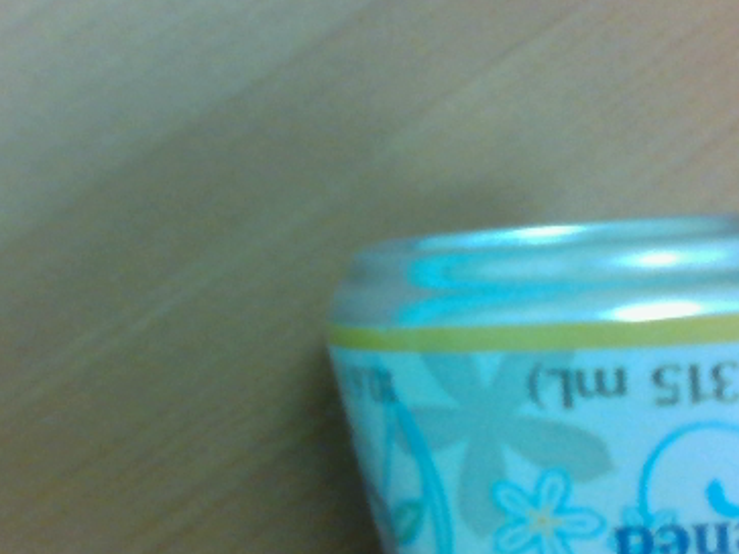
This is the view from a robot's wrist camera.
distance from camera to the spot at x=457, y=363	4.1 inches.
the spot at x=678, y=72 range from camera	5.8 inches.
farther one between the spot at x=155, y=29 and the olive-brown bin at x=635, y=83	Not in frame.
green tea can pixel	x=630, y=502
